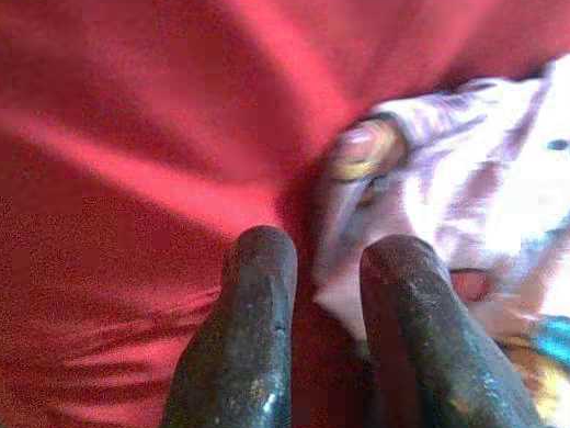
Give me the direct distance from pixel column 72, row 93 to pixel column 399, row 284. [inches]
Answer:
Pixel column 72, row 93 and pixel column 399, row 284 are 5.9 in apart.
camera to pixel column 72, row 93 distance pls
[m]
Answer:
The z-distance from the camera to pixel column 72, row 93 is 0.169 m.
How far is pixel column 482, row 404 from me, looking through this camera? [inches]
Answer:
From where the picture was taken, pixel column 482, row 404 is about 2.1 in away.
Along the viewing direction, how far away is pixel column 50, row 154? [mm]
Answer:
Pixel column 50, row 154 appears at a camera distance of 179 mm.
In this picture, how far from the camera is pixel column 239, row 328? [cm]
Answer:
Pixel column 239, row 328 is at a depth of 6.3 cm.
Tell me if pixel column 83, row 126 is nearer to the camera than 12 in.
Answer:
yes
